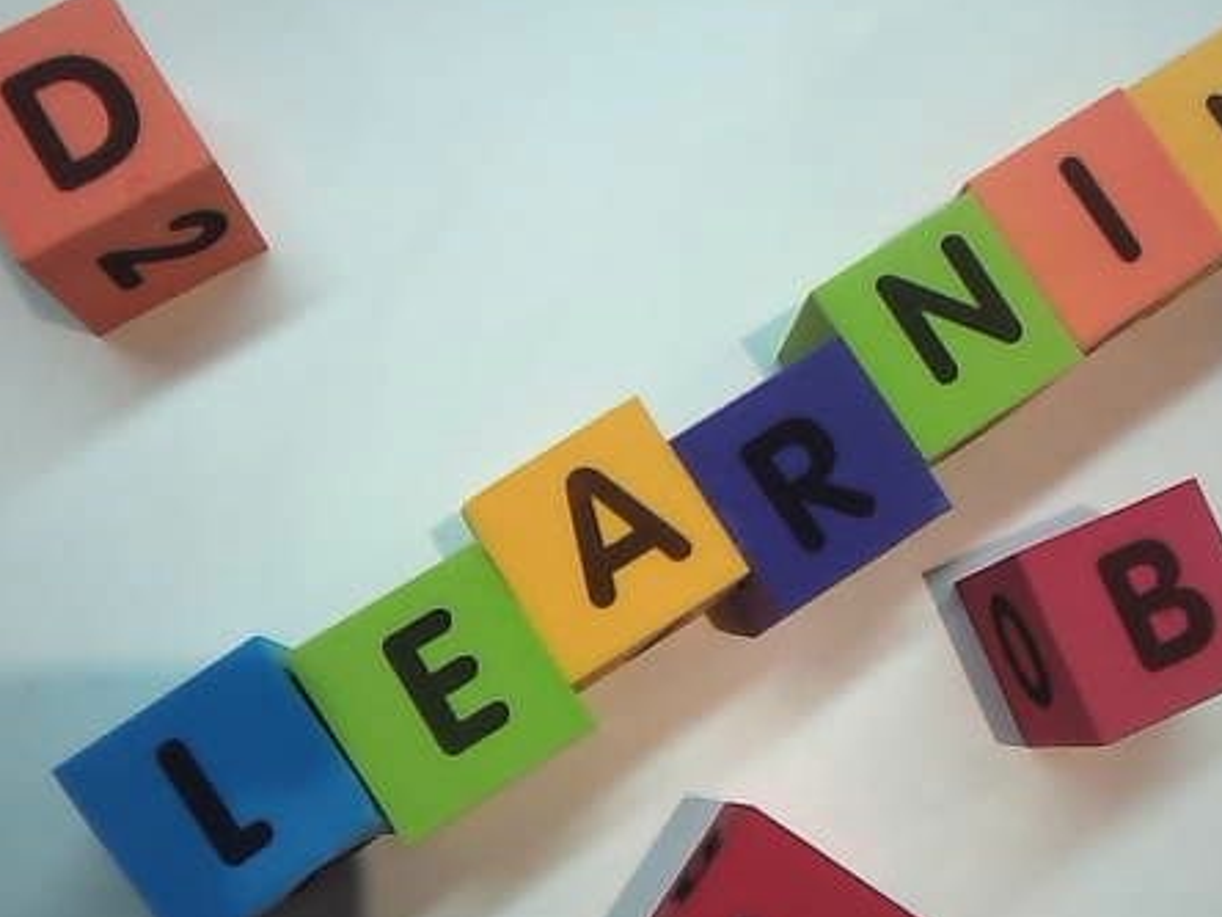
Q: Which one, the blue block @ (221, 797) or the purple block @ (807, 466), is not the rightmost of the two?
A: the blue block
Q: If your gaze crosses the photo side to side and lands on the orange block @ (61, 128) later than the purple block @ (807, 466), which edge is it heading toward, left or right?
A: left
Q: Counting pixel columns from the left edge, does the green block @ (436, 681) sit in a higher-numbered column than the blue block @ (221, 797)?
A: yes
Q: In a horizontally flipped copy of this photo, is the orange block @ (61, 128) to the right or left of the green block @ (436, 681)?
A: right
